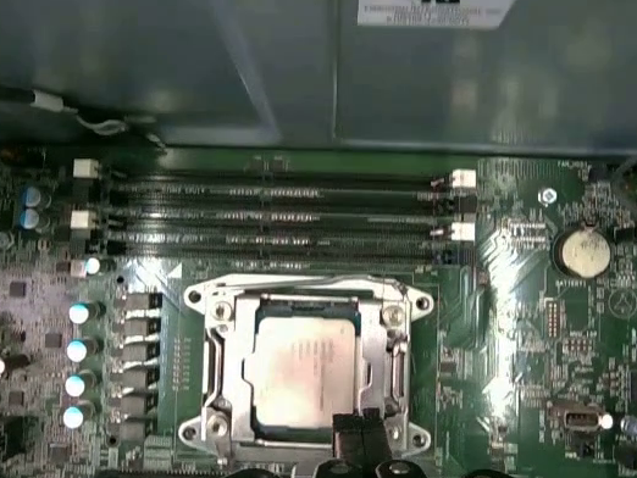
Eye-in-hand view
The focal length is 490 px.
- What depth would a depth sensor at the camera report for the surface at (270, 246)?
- 20.1 cm
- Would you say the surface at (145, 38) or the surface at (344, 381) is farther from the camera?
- The surface at (344, 381)
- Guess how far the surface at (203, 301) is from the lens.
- 20.0 cm
